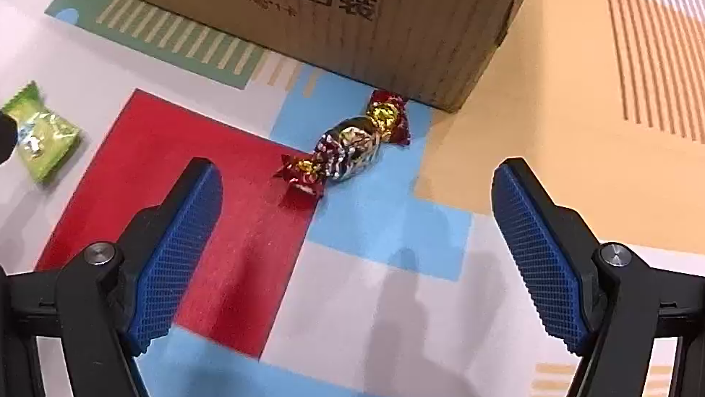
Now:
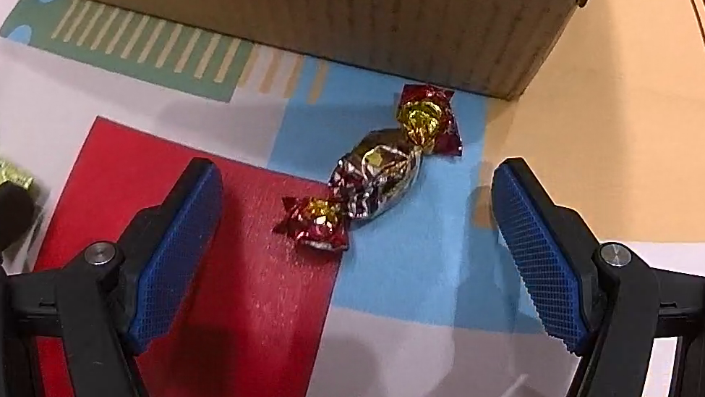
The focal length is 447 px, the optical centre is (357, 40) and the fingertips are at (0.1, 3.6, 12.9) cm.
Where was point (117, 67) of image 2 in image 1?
[154, 52]
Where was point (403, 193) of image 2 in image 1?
[365, 165]
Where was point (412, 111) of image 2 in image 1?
[376, 109]
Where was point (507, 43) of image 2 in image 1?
[448, 67]
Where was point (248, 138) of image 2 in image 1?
[255, 116]
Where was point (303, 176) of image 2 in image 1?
[294, 147]
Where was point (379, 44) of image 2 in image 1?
[359, 59]
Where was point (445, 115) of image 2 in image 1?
[400, 114]
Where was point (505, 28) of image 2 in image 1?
[446, 57]
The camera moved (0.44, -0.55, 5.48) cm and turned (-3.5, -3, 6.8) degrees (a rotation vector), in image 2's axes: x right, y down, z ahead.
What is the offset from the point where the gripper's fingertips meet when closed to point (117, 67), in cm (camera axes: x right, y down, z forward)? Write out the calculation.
In image 1: (154, 52)
Lens distortion: too large to triangulate
Estimated depth ≈ 15.3 cm
Right of the camera ≈ -9.2 cm
Down from the camera ≈ 1.0 cm
Offset = (right, down, depth) - fingertips = (-9.2, 1.0, 15.3) - (0.1, 3.6, 12.9) = (-9.3, -2.6, 2.4) cm
Would the fingertips close on that exact spot? no
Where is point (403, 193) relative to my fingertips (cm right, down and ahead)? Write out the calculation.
In image 1: (365, 165)
Lens distortion: small
Corrected for the turn = (365, 165) rotated by (3.5, 3, -6.8) degrees = (401, 133)
Disparity in y = 133 - 193 = -60 px
Pixels from centre = 133 - 40 = 93 px
Depth = (focal length · move down - pixels from centre · move ahead) / disparity = (447 · (-0.55) - 93 · 5.48) / (-60) = (-245.85 - 509.64) / (-60) = -755.49 / (-60) = 12.6 cm
Right of the camera ≈ 1.4 cm
Down from the camera ≈ 4.5 cm
Offset = (right, down, depth) - fingertips = (1.4, 4.5, 12.6) - (0.1, 3.6, 12.9) = (1.3, 0.9, -0.3) cm
Would the fingertips close on that exact spot? yes
